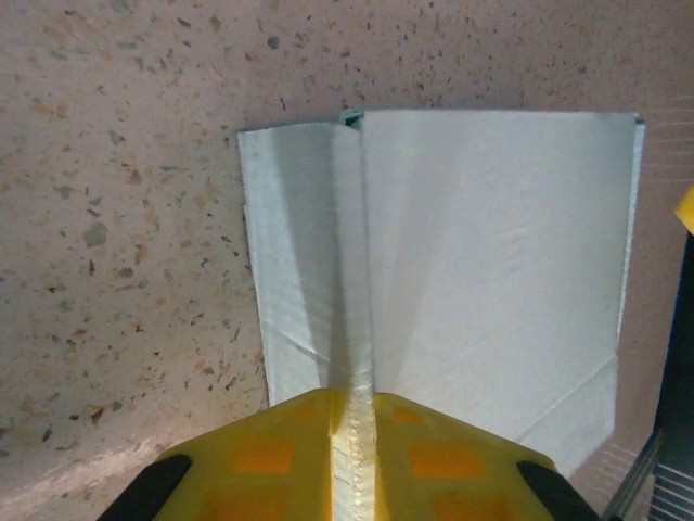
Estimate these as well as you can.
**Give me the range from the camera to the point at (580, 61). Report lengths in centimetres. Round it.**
23

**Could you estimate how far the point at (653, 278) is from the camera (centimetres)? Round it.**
44

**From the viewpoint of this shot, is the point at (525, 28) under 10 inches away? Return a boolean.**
true

